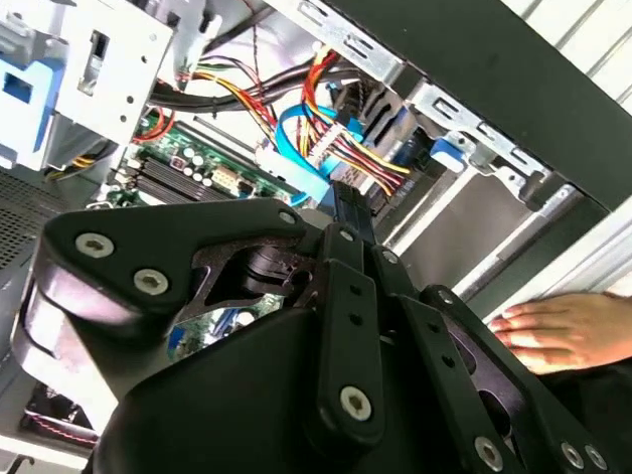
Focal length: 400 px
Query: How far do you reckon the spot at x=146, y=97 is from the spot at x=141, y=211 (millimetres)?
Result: 116
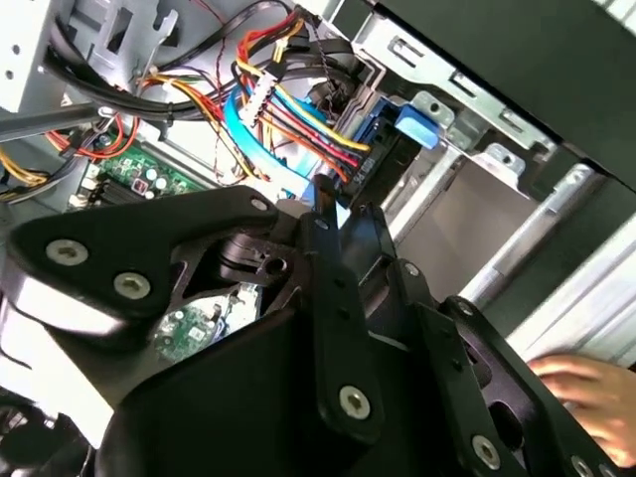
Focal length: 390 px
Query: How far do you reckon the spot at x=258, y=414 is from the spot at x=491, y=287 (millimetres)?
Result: 129
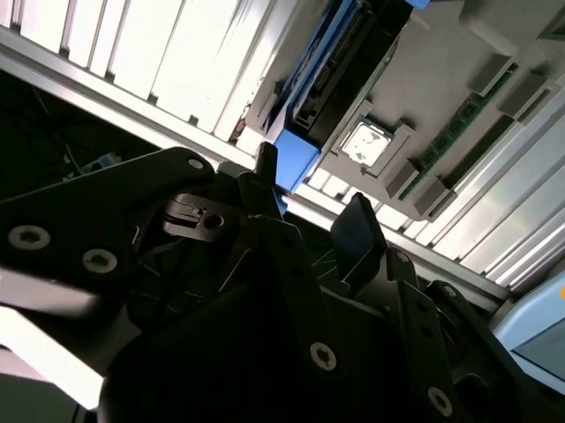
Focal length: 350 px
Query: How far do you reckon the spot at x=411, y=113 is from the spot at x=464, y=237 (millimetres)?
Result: 160
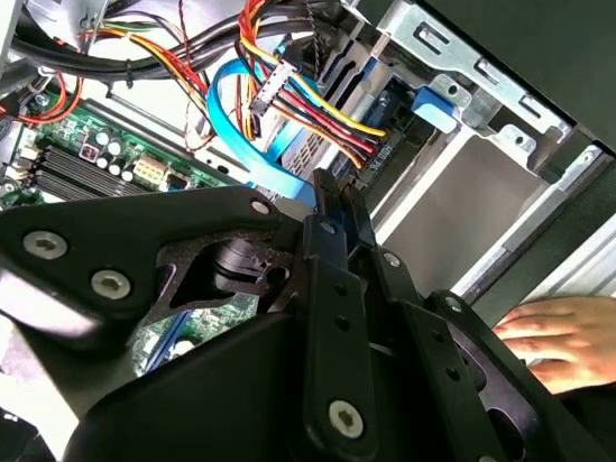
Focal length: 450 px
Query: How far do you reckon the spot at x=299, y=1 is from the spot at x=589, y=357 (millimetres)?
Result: 394
